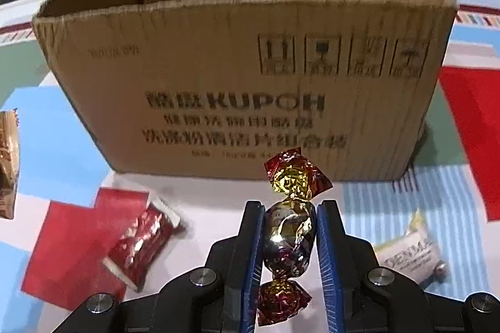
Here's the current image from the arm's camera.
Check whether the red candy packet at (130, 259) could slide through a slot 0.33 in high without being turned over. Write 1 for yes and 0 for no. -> 0
